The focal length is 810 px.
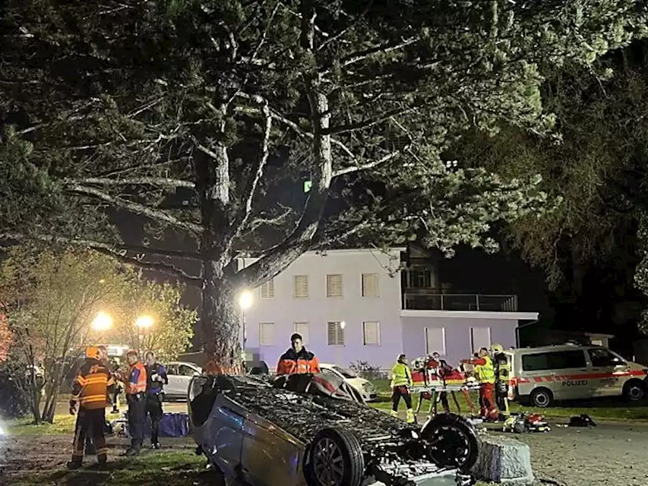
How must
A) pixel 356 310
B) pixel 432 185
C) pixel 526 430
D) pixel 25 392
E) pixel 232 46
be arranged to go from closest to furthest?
pixel 232 46 → pixel 432 185 → pixel 526 430 → pixel 25 392 → pixel 356 310

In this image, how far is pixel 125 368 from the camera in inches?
689

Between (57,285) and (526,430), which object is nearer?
(526,430)

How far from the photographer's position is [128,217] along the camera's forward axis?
1222 inches

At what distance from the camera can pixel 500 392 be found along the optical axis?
655 inches

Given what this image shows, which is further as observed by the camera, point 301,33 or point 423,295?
point 423,295

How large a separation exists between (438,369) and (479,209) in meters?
7.27

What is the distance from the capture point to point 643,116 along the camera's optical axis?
18877 millimetres

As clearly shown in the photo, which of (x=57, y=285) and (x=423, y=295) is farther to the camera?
(x=423, y=295)

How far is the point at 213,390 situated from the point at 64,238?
4.29 metres

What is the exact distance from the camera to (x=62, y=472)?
10535 millimetres

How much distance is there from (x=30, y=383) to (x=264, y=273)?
9026 mm

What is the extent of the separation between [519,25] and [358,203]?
6388mm

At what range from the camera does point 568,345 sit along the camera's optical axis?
25197 millimetres

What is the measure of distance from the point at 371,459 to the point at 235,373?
6331 millimetres

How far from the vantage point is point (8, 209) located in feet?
33.2

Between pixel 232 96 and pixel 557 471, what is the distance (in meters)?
6.47

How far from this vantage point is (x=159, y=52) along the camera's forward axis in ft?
31.4

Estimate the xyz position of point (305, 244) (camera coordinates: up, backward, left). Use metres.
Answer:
(-0.03, -13.00, 0.31)

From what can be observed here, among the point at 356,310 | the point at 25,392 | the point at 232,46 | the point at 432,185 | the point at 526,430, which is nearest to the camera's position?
the point at 232,46

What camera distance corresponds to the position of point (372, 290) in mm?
37381

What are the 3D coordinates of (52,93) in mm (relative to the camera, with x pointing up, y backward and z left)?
(2035, -10779, 3703)

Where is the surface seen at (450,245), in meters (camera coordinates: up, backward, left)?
(-0.04, -13.35, -2.06)
